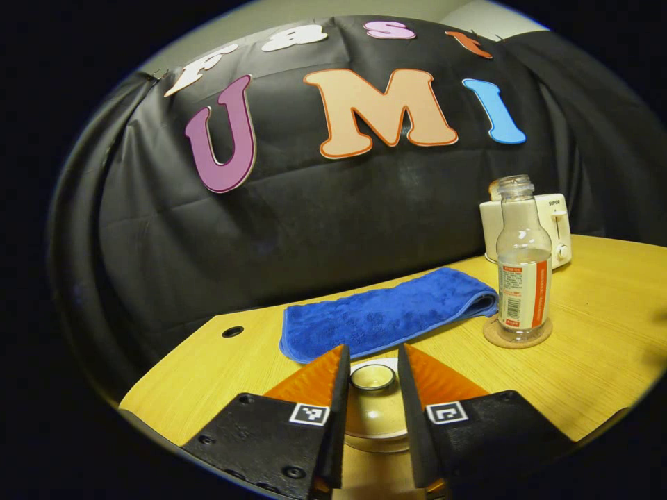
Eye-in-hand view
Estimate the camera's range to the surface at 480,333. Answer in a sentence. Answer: The surface at 480,333 sits about 21.1cm away.
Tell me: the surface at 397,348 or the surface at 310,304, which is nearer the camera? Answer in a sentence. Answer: The surface at 397,348 is the nearer one.
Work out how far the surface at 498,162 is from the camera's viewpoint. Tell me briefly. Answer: Looks like 43.1cm.
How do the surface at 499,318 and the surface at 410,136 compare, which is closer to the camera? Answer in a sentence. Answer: The closer one is the surface at 499,318.
